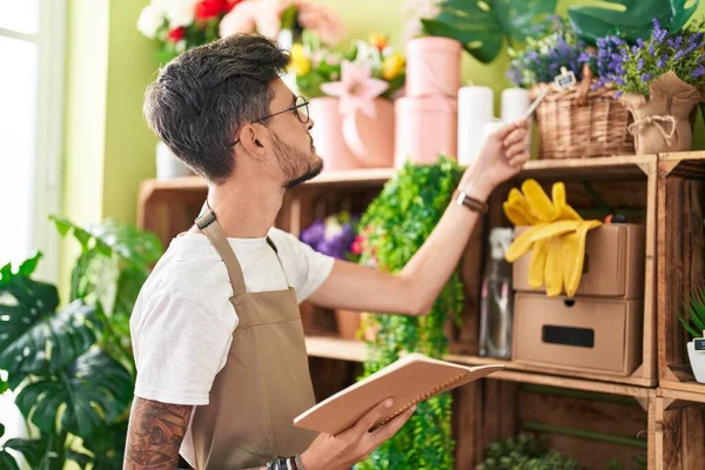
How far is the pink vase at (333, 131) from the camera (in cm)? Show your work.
Edges: (318, 97), (342, 170)
Actual span ≈ 21.4 cm
Span in pixels = sqrt((342 - 318)^2 + (170 - 97)^2) = 77 px
Focal length ≈ 830 px
Depth = focal length * actual span / span in pixels = 830 * 21.4 / 77 = 230.7 cm
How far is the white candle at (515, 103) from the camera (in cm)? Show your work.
Edges: (513, 87), (513, 121)
Actual span ≈ 8.0 cm
Span in pixels = 121 - 87 = 34 px
Depth = focal length * actual span / span in pixels = 830 * 8.0 / 34 = 195.3 cm
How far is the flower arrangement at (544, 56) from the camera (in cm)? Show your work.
Edges: (510, 55), (591, 55)
Actual span ≈ 18.7 cm
Span in pixels = 591 - 510 = 81 px
Depth = focal length * actual span / span in pixels = 830 * 18.7 / 81 = 191.6 cm
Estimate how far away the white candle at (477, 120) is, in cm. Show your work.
Edges: (469, 85), (468, 165)
Actual span ≈ 19.5 cm
Span in pixels = sqrt((469 - 468)^2 + (165 - 85)^2) = 80 px
Depth = focal length * actual span / span in pixels = 830 * 19.5 / 80 = 202.3 cm
